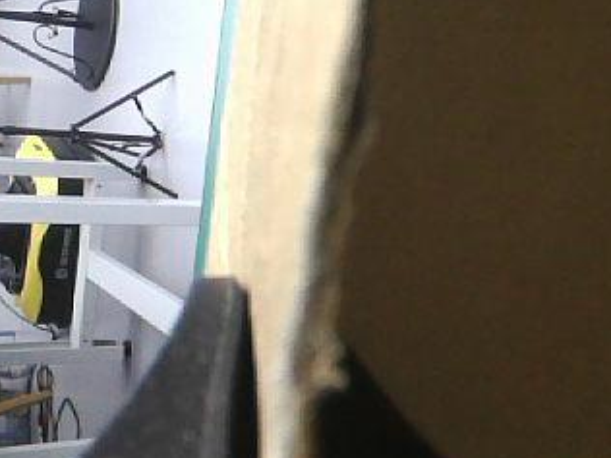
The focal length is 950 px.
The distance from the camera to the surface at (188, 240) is 2741 millimeters.
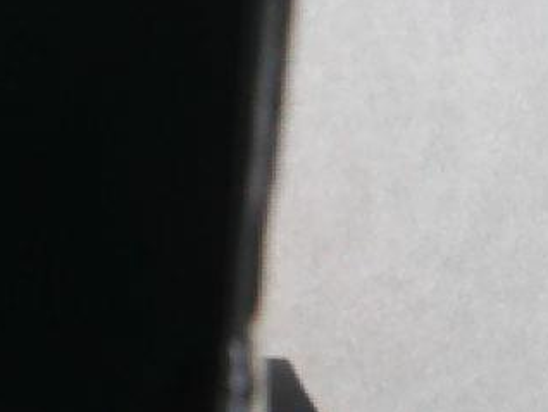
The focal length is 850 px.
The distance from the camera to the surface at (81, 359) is 136 millimeters.
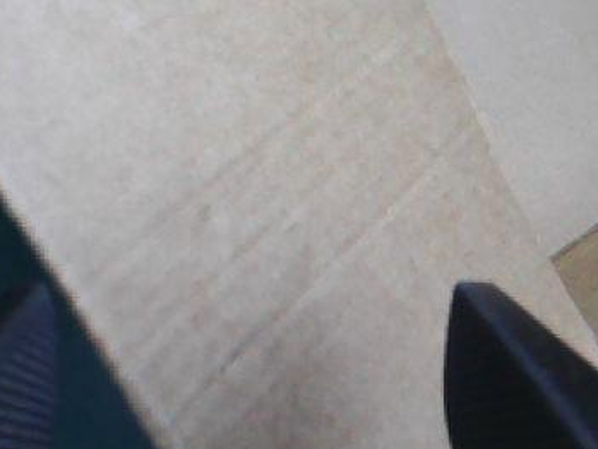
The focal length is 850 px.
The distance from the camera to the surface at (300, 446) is 149 millimeters.
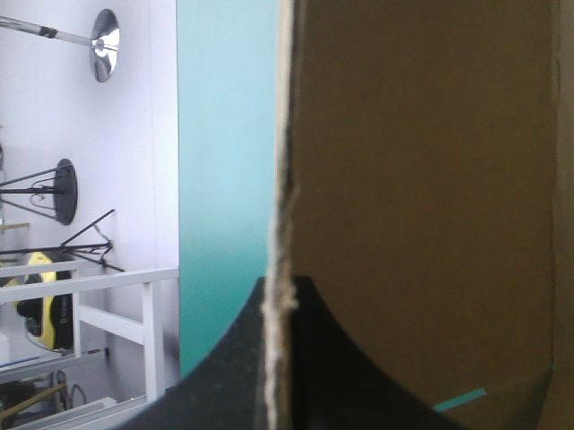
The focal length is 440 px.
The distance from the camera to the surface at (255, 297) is 102 millimeters.
